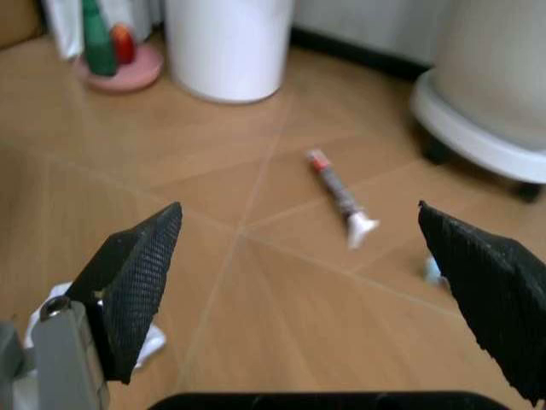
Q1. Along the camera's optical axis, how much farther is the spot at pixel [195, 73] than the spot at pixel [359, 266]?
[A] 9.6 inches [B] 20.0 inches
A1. A

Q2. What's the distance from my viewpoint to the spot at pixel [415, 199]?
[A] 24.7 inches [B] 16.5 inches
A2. A

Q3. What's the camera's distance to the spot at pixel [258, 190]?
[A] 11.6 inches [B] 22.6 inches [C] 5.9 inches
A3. B

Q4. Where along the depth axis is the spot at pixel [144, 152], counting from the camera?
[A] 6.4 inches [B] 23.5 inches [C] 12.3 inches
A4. B

